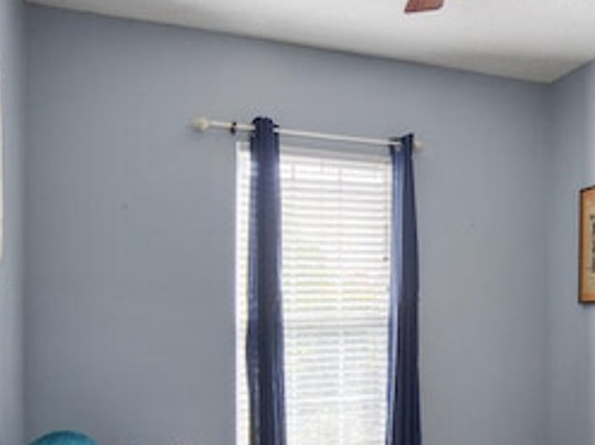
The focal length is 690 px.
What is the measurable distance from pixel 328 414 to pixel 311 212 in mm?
1121

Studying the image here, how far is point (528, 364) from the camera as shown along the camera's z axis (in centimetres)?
406

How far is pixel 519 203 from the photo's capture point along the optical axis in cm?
419

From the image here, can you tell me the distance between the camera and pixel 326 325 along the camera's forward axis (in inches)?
152

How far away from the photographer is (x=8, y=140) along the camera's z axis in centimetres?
319

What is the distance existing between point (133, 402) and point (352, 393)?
113 cm

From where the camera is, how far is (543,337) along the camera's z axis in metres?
4.11

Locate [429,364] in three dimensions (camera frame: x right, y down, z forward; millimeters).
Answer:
(779, 832, 3930)

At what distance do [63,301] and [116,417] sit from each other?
0.61m

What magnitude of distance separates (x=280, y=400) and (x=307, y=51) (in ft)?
6.23

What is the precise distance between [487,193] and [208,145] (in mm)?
1625

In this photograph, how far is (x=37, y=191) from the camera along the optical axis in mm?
3652

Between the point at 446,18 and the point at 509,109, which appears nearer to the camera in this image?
the point at 446,18

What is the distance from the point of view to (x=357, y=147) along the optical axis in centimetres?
401

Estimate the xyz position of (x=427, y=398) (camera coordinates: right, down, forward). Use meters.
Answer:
(0.76, 1.03, 3.90)

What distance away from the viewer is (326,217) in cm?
393

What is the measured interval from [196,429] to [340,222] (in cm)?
135

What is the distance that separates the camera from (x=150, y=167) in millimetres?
3789

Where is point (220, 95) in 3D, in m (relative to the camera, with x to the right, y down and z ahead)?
(-0.36, -0.64, 3.90)
